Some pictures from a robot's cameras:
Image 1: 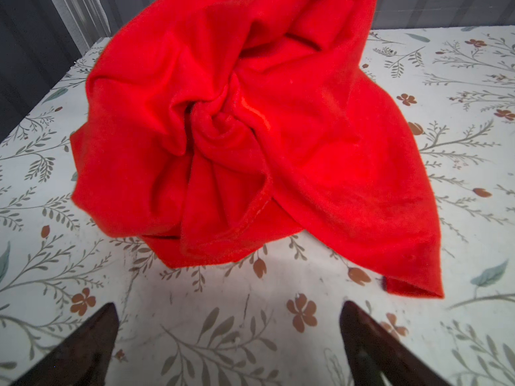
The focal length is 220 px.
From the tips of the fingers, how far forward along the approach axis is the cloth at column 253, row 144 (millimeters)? 43 millimeters
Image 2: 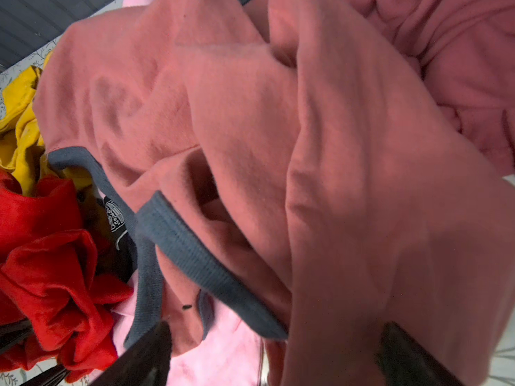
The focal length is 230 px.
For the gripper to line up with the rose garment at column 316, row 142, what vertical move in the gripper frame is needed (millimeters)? up 65 millimeters
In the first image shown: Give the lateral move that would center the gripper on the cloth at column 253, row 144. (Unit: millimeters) right 14 millimeters
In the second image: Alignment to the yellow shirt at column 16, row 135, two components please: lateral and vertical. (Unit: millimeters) left 299 millimeters / up 29 millimeters
